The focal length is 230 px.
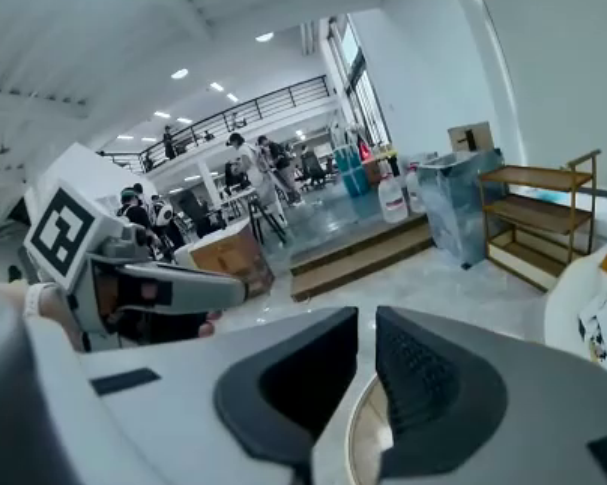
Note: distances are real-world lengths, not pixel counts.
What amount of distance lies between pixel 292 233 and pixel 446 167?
235.3 cm

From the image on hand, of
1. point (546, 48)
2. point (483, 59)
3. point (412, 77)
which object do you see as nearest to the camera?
point (546, 48)

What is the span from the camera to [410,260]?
1.876 m

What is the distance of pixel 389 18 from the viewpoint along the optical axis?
1.603 metres

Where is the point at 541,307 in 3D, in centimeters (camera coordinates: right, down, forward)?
(97.9, 34.7, 63.5)

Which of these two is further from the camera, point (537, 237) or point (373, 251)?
point (373, 251)

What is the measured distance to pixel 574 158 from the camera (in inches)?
25.87

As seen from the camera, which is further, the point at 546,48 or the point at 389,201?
the point at 389,201

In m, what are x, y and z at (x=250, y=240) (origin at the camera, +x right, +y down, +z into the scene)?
(-0.557, -0.009, 2.470)

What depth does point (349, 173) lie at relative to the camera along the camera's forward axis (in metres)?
3.562

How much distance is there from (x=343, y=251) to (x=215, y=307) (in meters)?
2.133

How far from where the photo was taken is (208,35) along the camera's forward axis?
1718 millimetres

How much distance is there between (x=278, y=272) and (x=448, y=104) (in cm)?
254.3

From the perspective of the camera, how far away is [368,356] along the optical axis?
4.222 ft

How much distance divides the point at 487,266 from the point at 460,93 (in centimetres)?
141.2

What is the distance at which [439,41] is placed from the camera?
3.777ft

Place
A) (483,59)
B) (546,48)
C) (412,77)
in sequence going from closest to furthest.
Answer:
(546,48), (483,59), (412,77)

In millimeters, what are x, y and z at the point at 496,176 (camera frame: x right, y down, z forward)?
(1152, -372, 1000)

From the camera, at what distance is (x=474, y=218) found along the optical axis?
4.140 ft

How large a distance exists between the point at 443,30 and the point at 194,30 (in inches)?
87.69

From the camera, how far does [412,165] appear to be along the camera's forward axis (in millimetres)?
2059

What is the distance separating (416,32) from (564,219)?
2.038 metres
